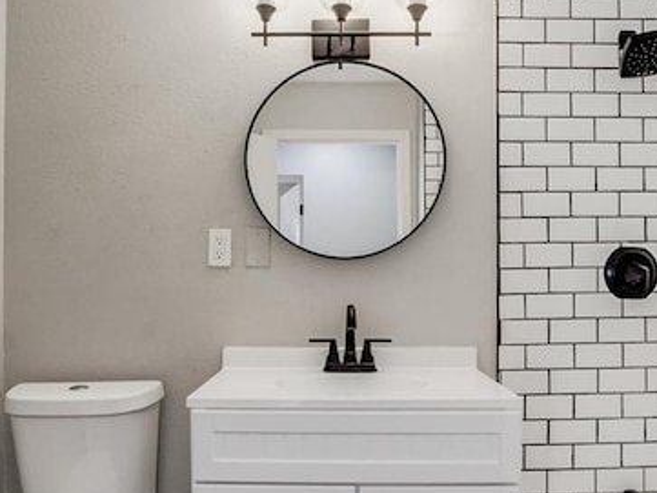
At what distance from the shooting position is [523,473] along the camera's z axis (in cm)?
167

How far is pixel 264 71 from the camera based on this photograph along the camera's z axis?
186cm

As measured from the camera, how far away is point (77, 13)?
75.9 inches

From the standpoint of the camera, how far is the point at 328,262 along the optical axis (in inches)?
70.9

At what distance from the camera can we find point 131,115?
1.89m

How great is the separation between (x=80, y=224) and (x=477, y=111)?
1.31 metres

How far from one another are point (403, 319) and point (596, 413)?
674 mm

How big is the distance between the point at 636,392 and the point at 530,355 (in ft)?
1.15

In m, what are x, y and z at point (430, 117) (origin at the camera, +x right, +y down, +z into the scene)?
(0.33, -0.40, 1.79)

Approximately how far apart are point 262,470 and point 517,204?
3.57 ft

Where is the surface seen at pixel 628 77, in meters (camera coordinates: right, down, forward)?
(0.93, -0.52, 1.72)

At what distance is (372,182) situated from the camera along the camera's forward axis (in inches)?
70.0

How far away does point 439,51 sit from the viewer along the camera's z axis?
1820 millimetres

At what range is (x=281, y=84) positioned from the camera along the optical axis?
6.01 ft

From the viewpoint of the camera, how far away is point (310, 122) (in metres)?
1.82

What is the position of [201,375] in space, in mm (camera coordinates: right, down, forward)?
(-401, 416, 1812)

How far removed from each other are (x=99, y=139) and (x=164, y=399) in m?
0.85

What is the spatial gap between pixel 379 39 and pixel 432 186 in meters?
0.50
